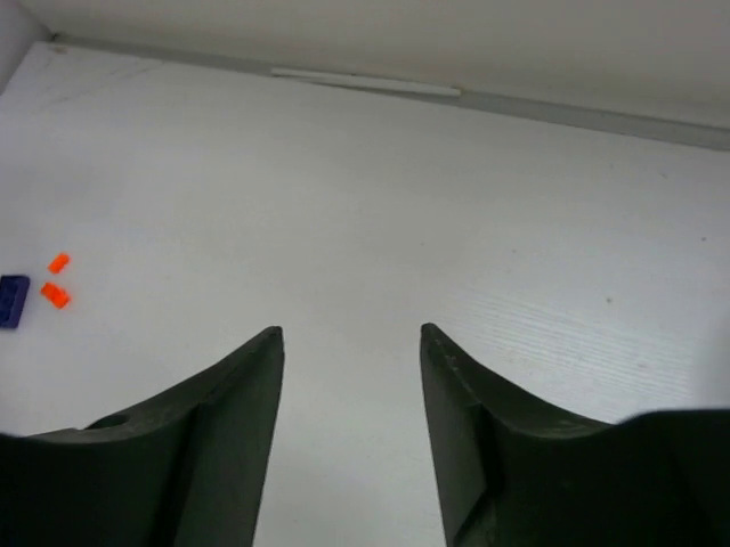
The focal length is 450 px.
- Which one is deeper in the image, the surface at x=428, y=225 or the surface at x=311, y=513?
- The surface at x=428, y=225.
- How much farther off is the surface at x=499, y=187 than the surface at x=574, y=344?
- 5.8 cm.
- If I'm looking through this camera, how far away is the surface at x=640, y=43?
- 37.0 cm.
- Has the surface at x=226, y=430 got more than 6 cm of space between it and the camera?
- Yep.
- Give me the range from the camera to the surface at x=282, y=295.
- 45.4 cm.
- Can you measure the surface at x=428, y=225 to the surface at x=499, y=187?
- 7.9 cm.
